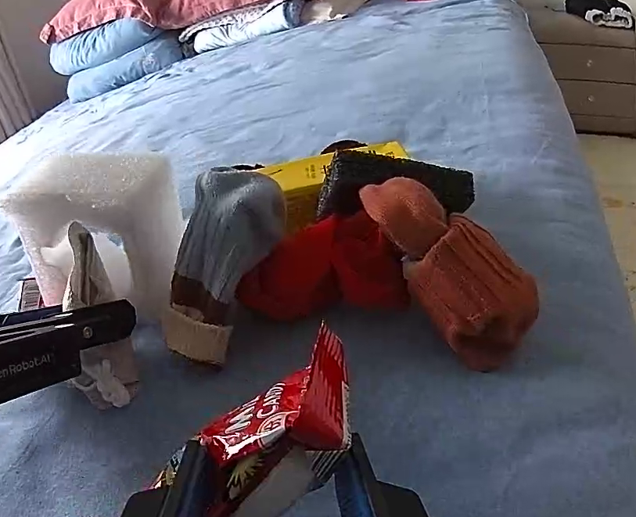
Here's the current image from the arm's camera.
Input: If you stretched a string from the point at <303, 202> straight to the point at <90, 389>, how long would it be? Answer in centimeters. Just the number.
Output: 15.3
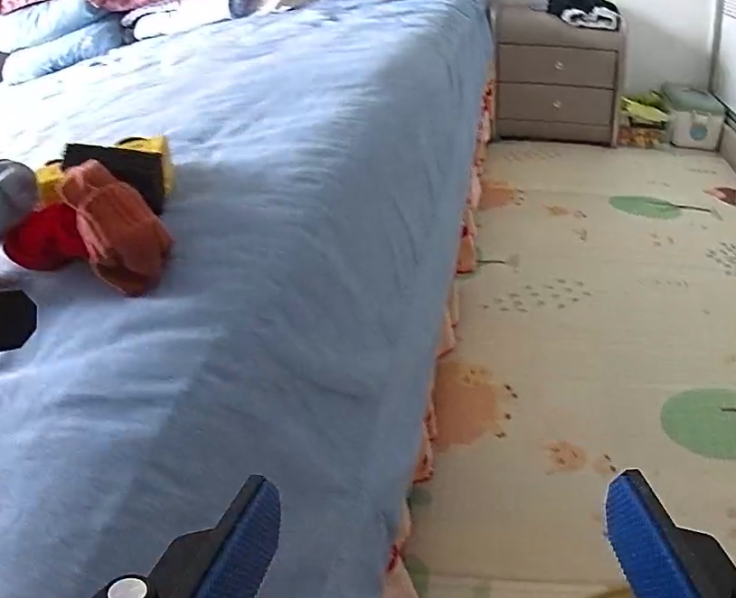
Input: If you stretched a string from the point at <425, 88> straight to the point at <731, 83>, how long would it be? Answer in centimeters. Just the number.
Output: 152.6
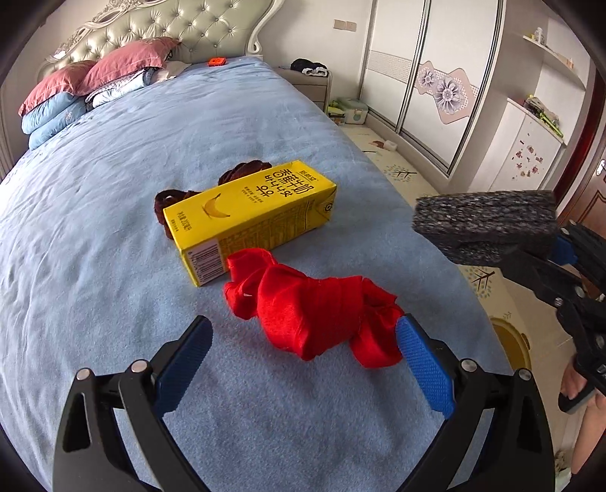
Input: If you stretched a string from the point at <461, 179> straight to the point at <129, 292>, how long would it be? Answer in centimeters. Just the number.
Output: 148.2
